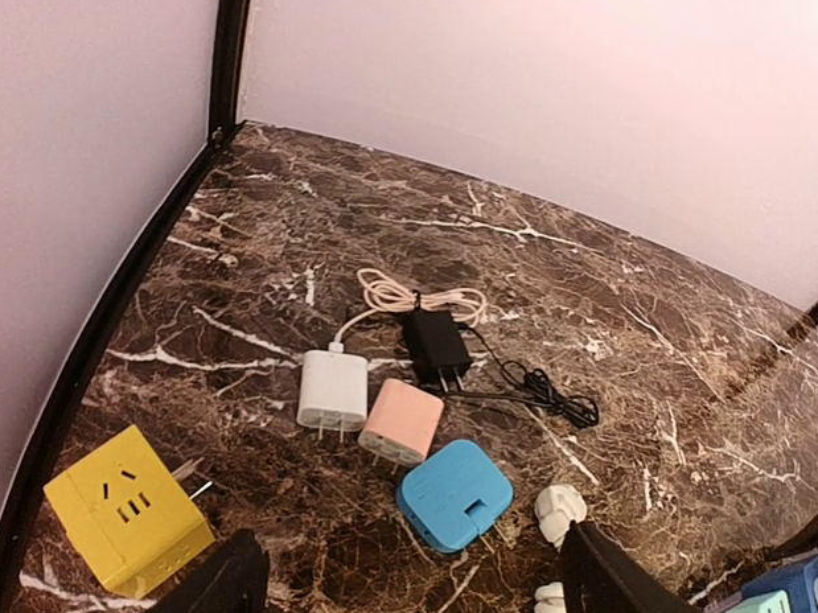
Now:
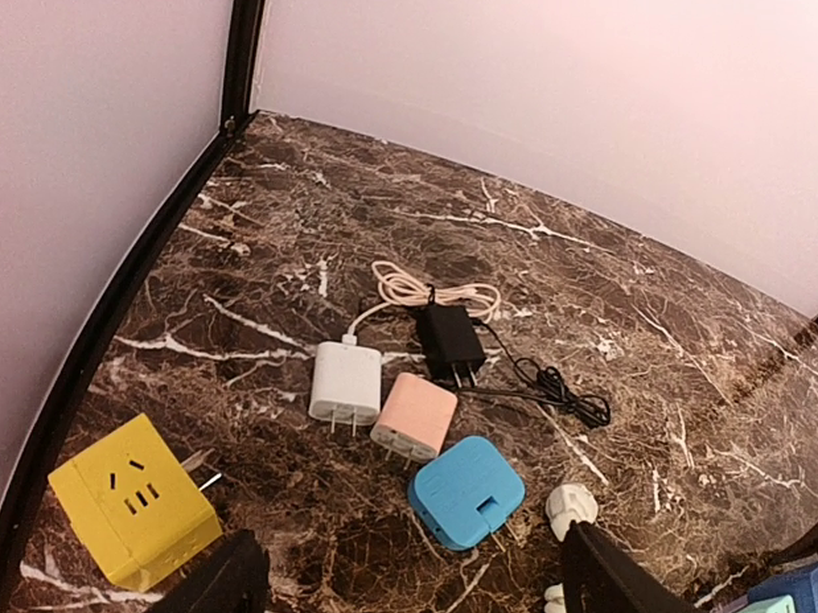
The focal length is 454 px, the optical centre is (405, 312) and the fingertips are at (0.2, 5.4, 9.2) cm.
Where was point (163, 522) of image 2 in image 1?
[155, 530]
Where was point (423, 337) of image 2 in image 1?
[410, 343]
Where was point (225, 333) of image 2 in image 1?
[214, 344]
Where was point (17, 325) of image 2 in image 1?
[15, 339]
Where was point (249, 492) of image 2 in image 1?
[240, 499]
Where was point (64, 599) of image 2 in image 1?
[62, 607]
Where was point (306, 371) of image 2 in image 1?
[294, 379]
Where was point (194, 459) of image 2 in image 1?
[185, 468]
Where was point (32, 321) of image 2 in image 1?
[29, 334]
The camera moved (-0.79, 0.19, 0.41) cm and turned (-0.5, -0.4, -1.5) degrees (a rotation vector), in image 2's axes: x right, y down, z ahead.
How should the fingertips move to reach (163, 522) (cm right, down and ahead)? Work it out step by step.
Same point in image 1: (155, 530)
Lens distortion: too large to triangulate
Depth ~ 15.7 cm
Right of the camera ~ -10.1 cm
Down from the camera ~ 8.8 cm
Offset = (right, down, depth) - fingertips = (-10.1, 8.8, 15.7) - (0.2, 5.4, 9.2) = (-10.3, 3.4, 6.5) cm
Between the fingers? no
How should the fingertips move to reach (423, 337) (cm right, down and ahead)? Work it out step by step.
Same point in image 1: (410, 343)
Lens distortion: too large to triangulate
Depth ~ 33.1 cm
Right of the camera = (x - centre x) * depth / focal length = (423 - 405) * 33.1 / 454 = 1.3 cm
Down from the camera = (y - centre y) * depth / focal length = (337 - 312) * 33.1 / 454 = 1.8 cm
Offset = (right, down, depth) - fingertips = (1.3, 1.8, 33.1) - (0.2, 5.4, 9.2) = (1.1, -3.6, 23.9) cm
Between the fingers? no
